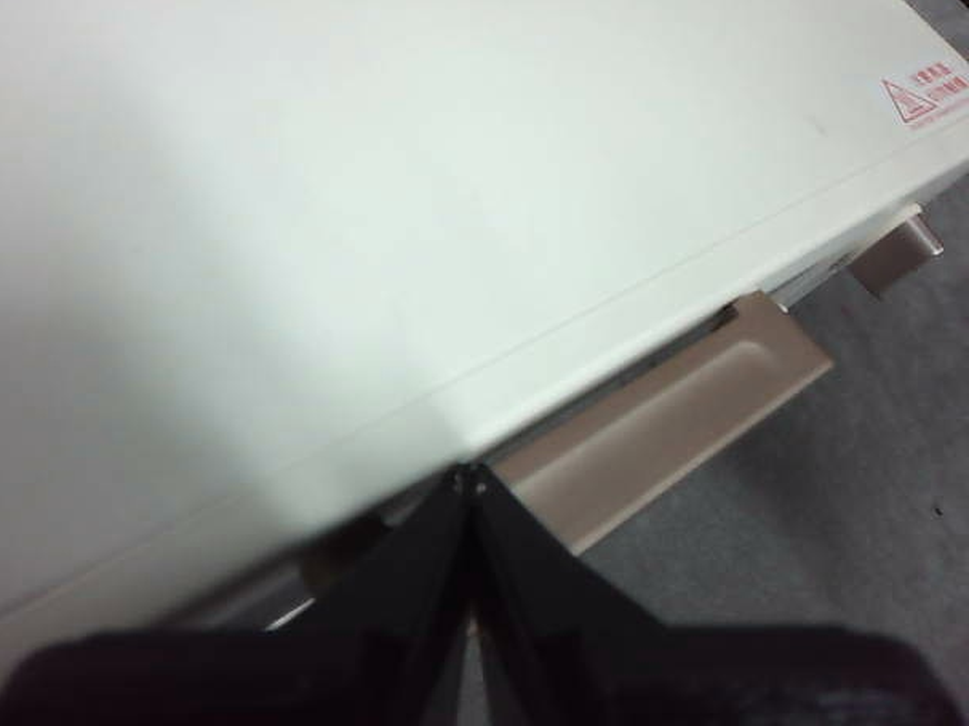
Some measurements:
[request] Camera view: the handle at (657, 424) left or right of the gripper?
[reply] Right
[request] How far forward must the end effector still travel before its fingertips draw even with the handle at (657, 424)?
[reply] 3.7 cm
